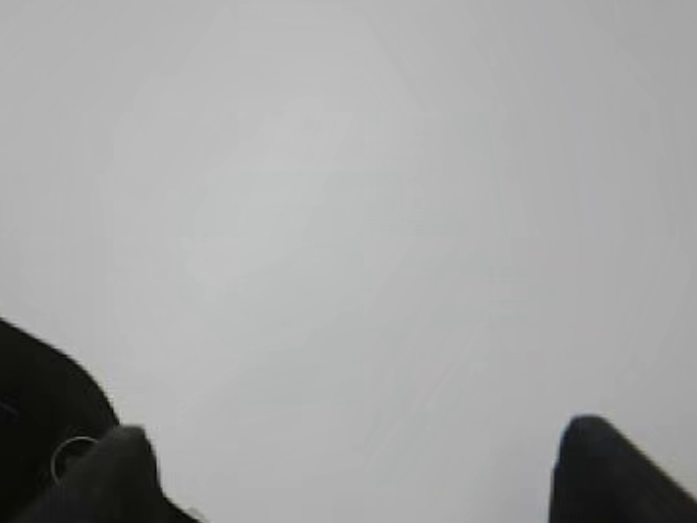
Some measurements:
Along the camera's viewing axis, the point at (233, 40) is 331 mm out.
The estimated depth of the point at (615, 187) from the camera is 311 mm.
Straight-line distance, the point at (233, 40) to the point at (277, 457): 142 mm.
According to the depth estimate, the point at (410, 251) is 308 mm from the camera.
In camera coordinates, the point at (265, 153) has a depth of 319 mm.
